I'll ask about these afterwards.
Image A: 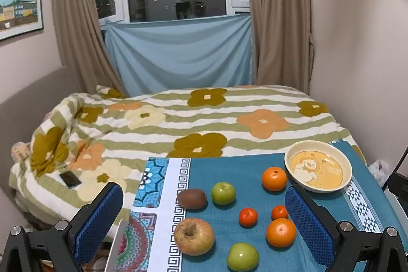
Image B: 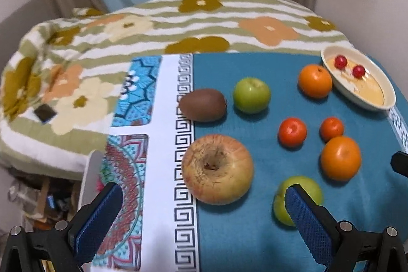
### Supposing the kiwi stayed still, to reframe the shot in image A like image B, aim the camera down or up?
down

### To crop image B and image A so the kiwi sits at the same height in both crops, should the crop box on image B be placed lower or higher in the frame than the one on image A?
higher

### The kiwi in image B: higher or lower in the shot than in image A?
higher

